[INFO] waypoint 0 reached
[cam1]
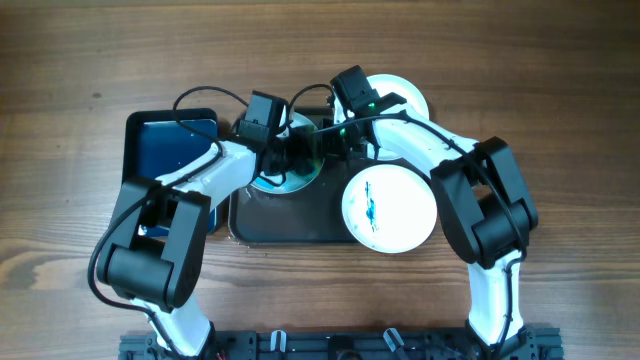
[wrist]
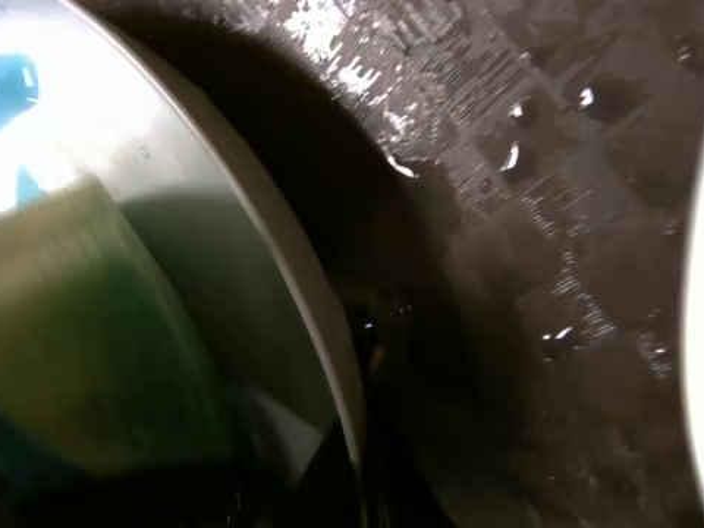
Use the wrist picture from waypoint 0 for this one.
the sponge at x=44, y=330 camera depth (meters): 0.076
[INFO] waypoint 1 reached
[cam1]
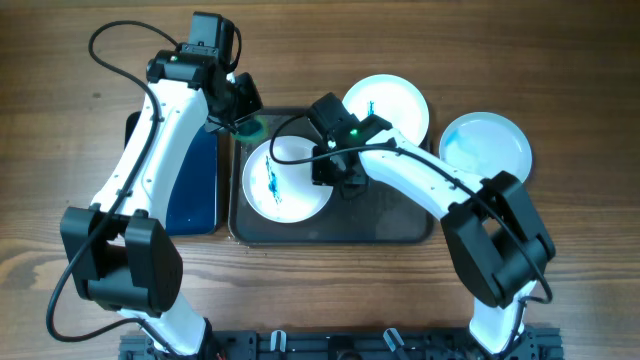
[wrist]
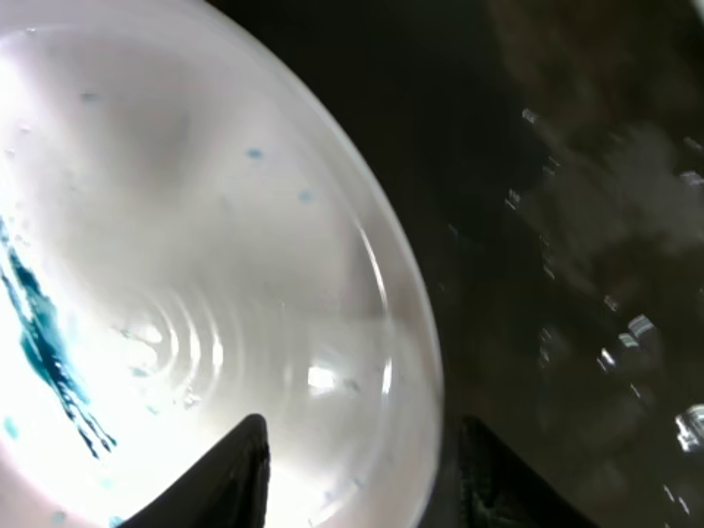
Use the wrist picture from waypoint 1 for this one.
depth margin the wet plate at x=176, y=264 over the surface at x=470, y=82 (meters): 0.030
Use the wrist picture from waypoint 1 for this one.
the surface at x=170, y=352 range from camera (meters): 0.137
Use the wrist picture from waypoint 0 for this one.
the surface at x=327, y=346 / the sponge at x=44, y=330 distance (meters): 0.045
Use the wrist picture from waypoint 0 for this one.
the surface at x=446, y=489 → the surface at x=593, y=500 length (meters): 0.027
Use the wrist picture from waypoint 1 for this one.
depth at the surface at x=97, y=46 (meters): 0.111
